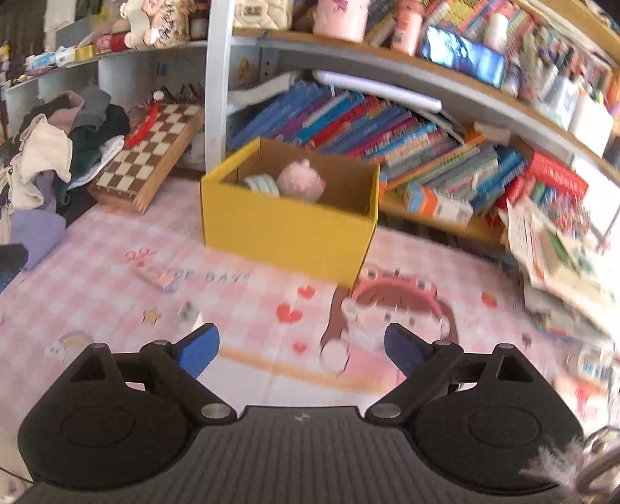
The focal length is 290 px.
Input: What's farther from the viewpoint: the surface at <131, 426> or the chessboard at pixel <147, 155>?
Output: chessboard at pixel <147, 155>
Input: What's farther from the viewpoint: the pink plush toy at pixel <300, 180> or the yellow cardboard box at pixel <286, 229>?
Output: pink plush toy
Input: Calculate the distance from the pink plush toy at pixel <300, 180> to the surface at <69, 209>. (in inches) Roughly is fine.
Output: 18
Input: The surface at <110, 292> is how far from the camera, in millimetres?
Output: 347
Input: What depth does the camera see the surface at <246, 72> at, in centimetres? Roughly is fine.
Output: 59
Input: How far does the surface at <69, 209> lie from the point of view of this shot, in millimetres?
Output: 436
